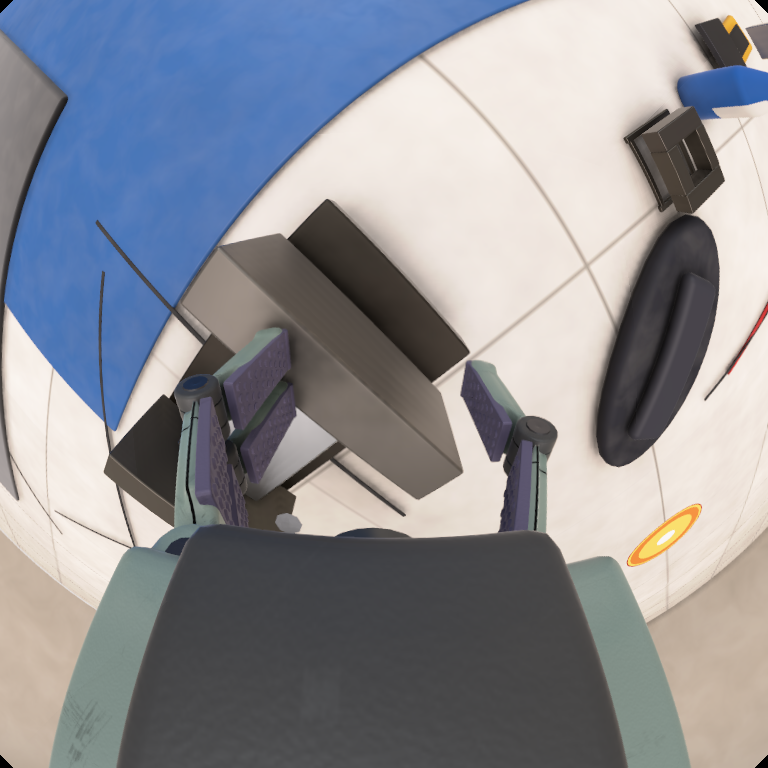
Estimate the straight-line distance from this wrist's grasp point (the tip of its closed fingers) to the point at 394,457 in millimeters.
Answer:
51

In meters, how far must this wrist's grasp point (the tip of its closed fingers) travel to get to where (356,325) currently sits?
0.068

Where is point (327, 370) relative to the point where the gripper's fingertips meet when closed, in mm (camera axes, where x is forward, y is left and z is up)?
(9, 21, 8)

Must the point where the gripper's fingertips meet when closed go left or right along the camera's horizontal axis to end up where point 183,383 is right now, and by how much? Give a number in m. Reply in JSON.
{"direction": "left", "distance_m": 0.057}

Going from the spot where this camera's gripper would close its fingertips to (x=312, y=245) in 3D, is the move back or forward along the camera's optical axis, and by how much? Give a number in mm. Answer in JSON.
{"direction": "forward", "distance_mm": 75}

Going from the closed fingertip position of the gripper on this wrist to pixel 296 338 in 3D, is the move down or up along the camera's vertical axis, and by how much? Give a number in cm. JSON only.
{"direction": "up", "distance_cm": 2.2}

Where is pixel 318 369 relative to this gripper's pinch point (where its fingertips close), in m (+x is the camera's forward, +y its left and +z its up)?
(0.009, 0.025, 0.009)

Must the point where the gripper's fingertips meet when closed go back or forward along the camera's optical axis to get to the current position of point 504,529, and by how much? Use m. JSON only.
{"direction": "back", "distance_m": 0.061}

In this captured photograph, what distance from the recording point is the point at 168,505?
197 millimetres

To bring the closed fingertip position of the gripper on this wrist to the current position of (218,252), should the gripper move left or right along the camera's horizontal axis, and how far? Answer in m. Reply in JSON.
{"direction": "left", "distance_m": 0.065}

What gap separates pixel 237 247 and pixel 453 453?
157 mm

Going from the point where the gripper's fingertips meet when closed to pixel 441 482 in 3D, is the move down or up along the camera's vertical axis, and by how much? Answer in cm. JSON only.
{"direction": "down", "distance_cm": 5.4}

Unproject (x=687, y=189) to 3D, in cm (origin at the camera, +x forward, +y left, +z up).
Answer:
(17.0, -29.7, 19.0)

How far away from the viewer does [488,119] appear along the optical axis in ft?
0.671

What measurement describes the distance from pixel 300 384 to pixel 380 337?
0.273ft

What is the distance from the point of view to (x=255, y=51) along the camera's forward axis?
0.519ft

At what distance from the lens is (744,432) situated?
402mm

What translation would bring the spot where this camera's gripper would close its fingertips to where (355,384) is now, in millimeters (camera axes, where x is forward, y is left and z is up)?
(12, 9, 2)

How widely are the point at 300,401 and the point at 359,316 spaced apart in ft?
0.265

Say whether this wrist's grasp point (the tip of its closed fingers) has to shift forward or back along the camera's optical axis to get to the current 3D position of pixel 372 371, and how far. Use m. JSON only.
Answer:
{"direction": "forward", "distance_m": 0.028}
